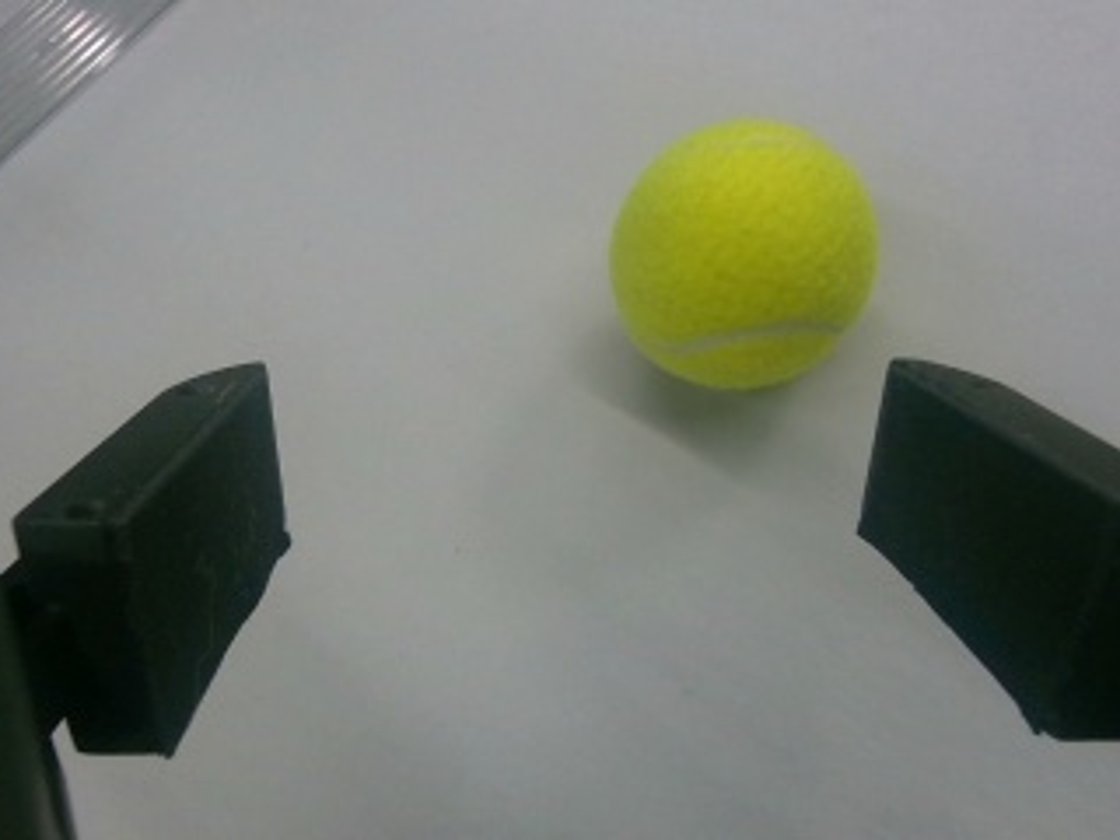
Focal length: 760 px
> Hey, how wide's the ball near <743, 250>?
2.4 in
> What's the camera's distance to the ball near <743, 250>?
6.5 in
